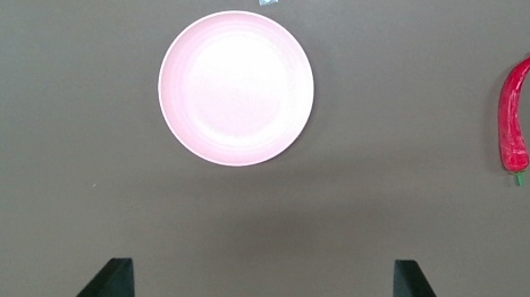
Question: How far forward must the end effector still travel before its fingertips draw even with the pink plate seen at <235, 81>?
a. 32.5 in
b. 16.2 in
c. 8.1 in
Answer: b

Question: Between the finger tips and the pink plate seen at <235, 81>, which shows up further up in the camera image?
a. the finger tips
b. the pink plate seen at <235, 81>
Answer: b

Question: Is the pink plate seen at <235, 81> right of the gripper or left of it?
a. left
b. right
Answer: a

